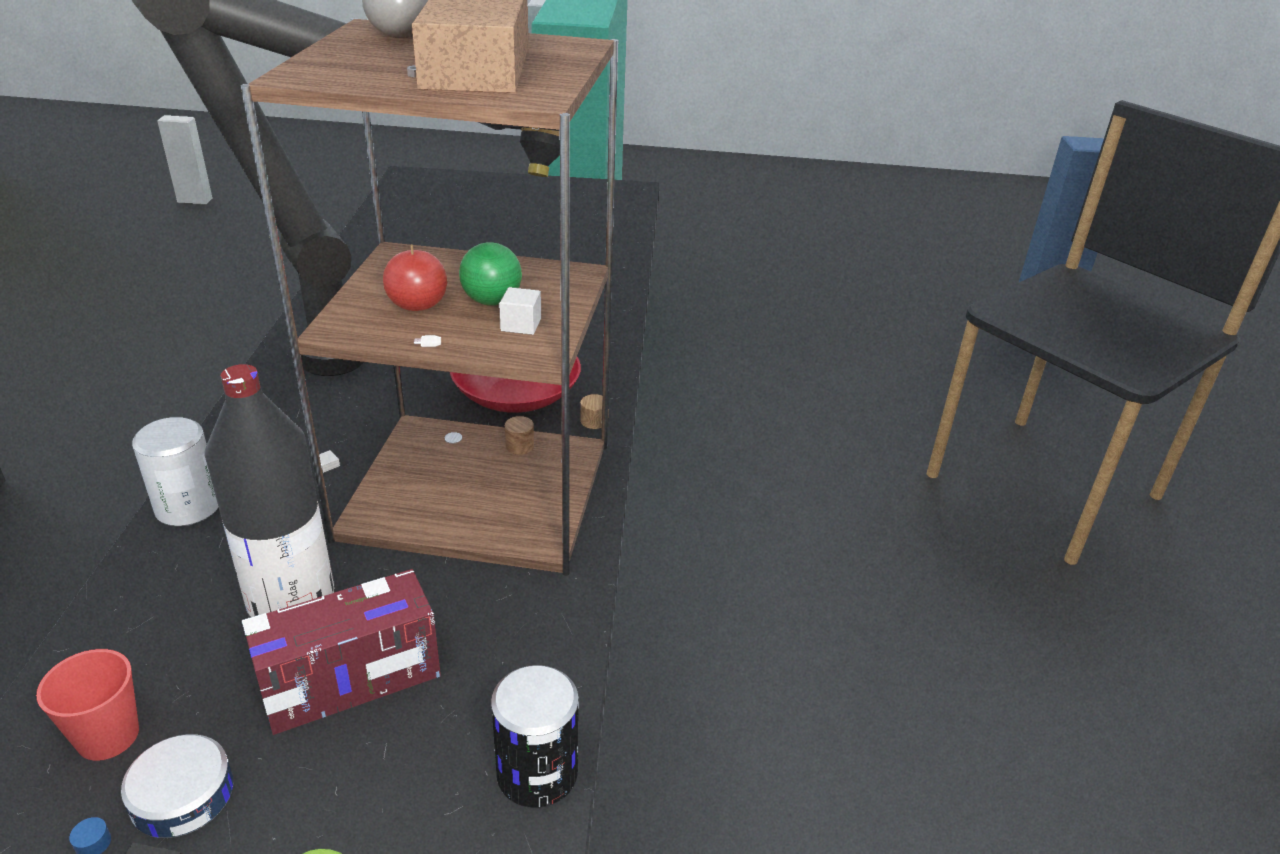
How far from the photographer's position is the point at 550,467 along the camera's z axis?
49.32 inches

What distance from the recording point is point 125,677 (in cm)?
90.4

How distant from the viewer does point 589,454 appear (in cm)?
127.8

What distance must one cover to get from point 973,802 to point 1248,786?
50.3 cm

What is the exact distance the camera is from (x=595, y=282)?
1.121 metres

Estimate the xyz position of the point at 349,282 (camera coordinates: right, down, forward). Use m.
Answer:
(-0.324, -0.161, 1.097)

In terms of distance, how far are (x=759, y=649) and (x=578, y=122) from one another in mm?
1322

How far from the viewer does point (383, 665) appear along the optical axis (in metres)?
0.943

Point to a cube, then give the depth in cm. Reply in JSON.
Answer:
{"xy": [520, 311], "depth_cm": 100.5}

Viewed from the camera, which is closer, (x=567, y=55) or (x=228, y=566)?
(x=567, y=55)

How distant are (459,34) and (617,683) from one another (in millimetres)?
1320

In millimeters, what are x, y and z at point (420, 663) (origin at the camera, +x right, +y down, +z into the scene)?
(-216, 232, 966)

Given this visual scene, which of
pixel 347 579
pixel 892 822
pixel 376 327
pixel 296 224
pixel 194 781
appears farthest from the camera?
pixel 892 822

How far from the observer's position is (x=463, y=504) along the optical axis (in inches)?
46.74

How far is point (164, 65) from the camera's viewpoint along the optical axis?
4256 mm

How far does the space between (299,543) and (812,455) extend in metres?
1.709

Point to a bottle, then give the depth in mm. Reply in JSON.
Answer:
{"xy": [266, 498], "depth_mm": 891}

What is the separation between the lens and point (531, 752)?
824mm

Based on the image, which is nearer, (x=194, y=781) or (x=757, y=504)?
(x=194, y=781)
